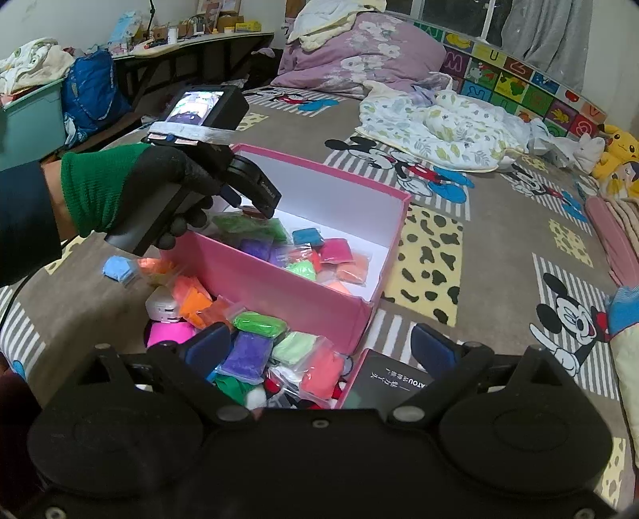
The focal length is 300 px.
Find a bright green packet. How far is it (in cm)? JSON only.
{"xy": [260, 323], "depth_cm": 30.2}
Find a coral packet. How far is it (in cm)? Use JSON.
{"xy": [324, 371], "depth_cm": 28.9}
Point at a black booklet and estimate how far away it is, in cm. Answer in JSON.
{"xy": [389, 385], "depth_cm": 27.7}
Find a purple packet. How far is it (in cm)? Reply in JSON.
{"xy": [244, 355], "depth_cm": 28.4}
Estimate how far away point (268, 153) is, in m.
0.43
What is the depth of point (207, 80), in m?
1.80
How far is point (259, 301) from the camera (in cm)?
31.7
